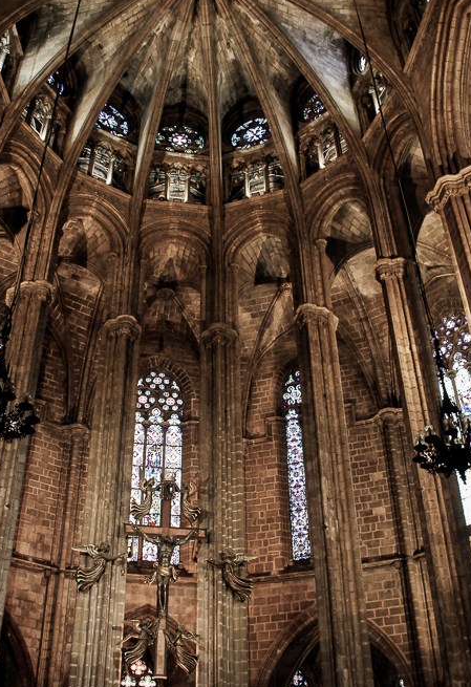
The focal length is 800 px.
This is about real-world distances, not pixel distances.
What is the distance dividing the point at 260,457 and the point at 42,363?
22.7ft

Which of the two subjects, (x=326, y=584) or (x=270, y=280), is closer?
(x=326, y=584)

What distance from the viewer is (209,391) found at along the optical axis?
18177 mm

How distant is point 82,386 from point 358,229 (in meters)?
9.09

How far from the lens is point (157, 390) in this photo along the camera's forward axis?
23.8 meters

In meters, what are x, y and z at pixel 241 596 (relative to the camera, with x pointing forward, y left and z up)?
(15.59, -0.12, -4.91)

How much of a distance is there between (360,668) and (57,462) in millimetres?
11067

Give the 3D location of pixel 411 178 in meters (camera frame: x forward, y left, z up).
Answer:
(18.83, -4.13, 3.86)

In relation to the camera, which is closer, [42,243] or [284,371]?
[42,243]

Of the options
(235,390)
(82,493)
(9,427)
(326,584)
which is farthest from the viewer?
(82,493)

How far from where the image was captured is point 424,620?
18730 millimetres

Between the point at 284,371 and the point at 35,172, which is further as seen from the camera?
the point at 284,371

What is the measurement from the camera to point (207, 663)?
14863mm

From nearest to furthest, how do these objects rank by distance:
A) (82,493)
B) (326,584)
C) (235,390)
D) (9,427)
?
(9,427), (326,584), (235,390), (82,493)

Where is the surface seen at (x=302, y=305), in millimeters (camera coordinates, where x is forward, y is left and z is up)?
(18580, -1554, 878)

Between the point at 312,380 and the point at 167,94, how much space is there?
416 inches

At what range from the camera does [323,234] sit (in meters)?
19.8

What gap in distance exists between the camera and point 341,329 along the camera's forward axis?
23748 mm

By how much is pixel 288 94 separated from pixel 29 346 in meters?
10.9

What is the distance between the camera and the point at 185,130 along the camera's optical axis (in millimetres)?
23372

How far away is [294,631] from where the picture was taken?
20.3 metres

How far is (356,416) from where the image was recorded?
905 inches

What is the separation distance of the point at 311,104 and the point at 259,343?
7.01 metres
